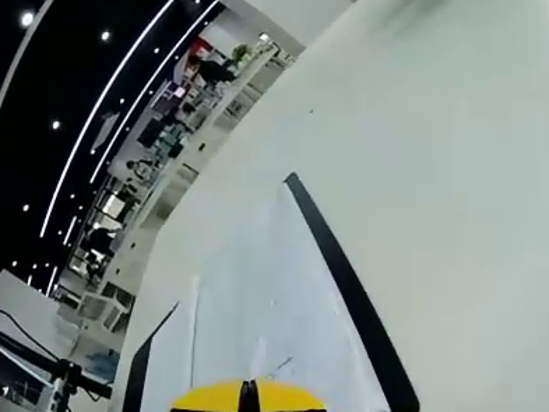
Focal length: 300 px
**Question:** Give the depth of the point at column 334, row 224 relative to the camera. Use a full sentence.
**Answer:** The point at column 334, row 224 appears at a camera distance of 25.5 centimetres.

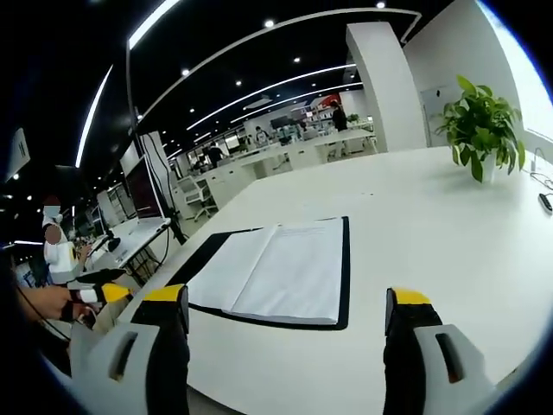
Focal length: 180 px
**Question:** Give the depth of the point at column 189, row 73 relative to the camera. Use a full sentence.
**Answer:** The point at column 189, row 73 appears at a camera distance of 200.5 centimetres.

